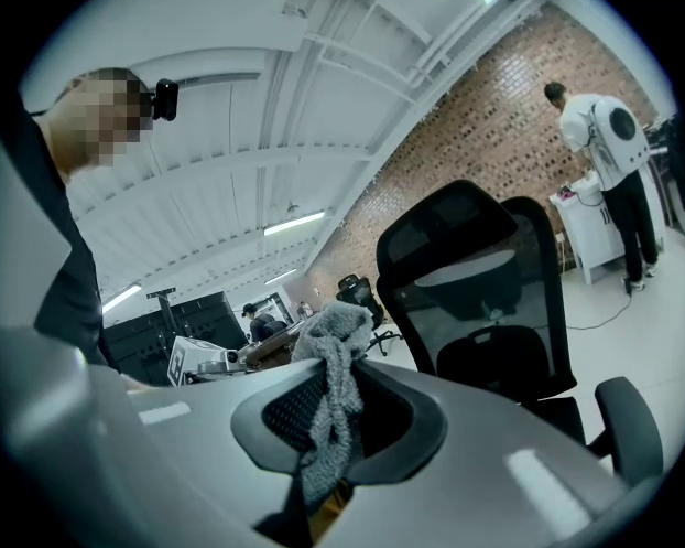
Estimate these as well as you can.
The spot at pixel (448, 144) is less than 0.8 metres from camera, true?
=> No
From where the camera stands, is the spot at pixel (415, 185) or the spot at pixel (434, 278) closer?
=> It looks like the spot at pixel (434, 278) is nearer.
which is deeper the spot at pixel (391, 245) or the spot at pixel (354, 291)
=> The spot at pixel (354, 291) is farther.
